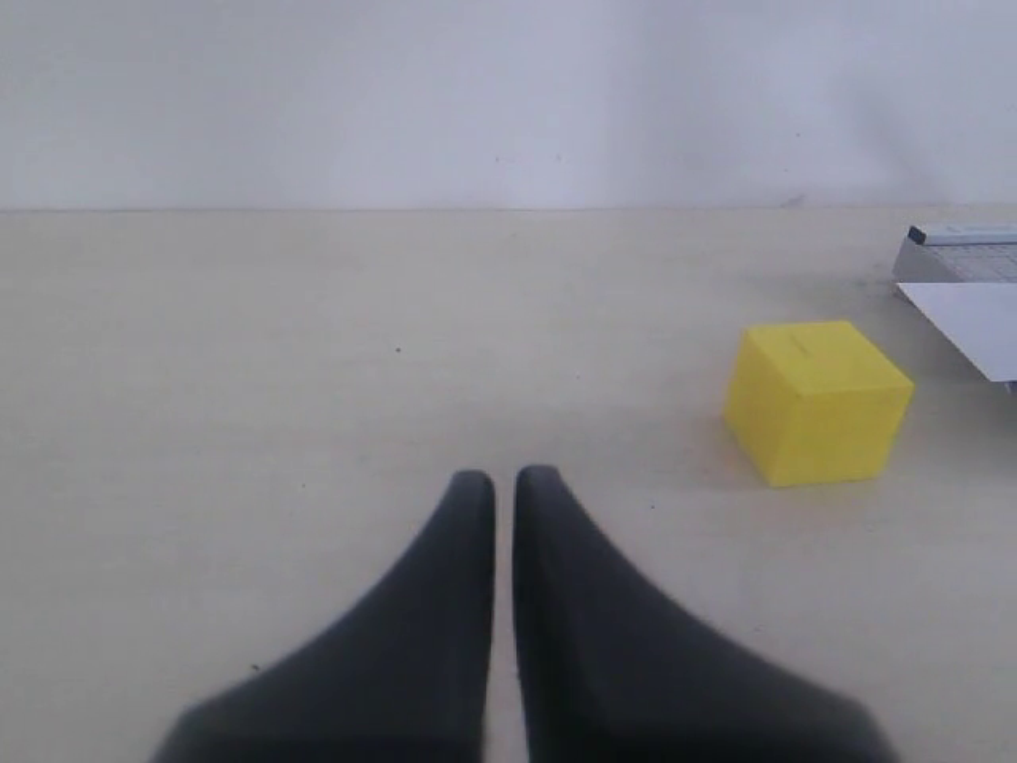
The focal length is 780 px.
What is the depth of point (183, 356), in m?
0.468
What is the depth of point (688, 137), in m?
0.663
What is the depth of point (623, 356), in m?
0.490
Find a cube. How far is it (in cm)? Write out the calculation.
Location: (817, 401)
Endpoints: (724, 408), (908, 398)
Span in the image = √((908 - 724)² + (408 - 398)²) = 184 px
True span ≈ 9.1 cm
Depth = focal length · true span / span in the image = 780 · 9.1 / 184 = 38.6 cm
